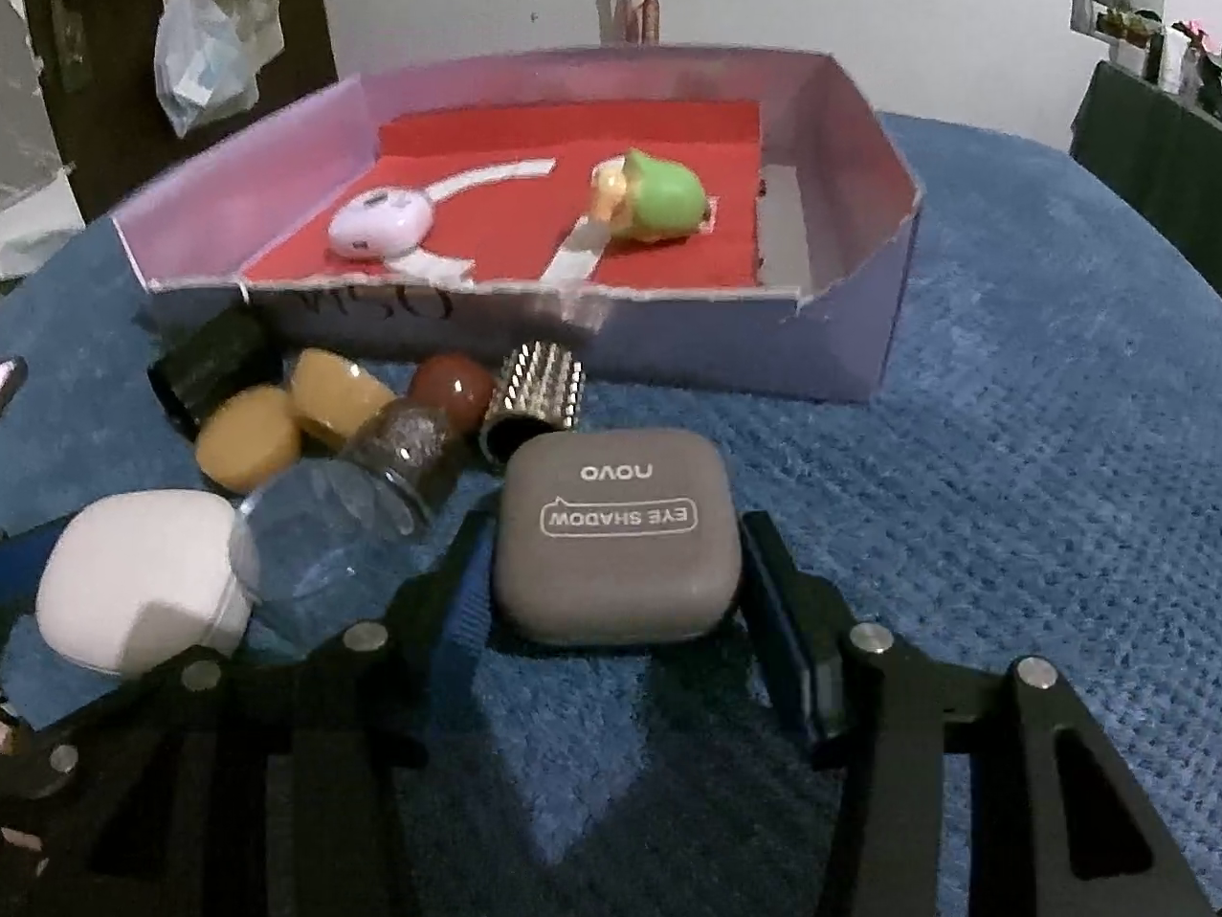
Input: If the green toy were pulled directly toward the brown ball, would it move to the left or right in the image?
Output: Left.
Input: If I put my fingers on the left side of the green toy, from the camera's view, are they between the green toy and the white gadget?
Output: Yes.
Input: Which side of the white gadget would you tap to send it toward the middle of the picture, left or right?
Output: Left.
